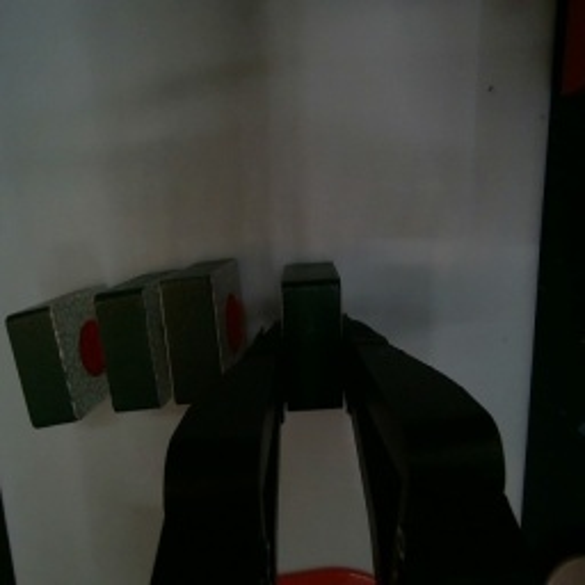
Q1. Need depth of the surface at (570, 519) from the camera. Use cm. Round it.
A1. 17cm

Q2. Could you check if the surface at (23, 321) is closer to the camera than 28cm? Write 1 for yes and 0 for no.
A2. 1

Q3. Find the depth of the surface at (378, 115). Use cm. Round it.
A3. 15cm

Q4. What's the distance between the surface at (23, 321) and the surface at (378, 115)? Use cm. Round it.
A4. 15cm

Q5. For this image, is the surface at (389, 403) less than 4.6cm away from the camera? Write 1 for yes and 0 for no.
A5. 0

